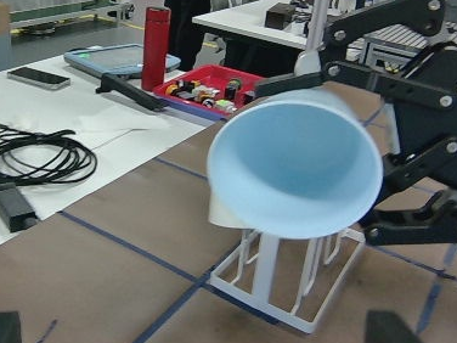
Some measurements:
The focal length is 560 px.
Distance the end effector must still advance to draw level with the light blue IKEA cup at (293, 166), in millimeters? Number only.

164

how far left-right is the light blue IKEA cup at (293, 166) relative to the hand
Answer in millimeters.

right 65

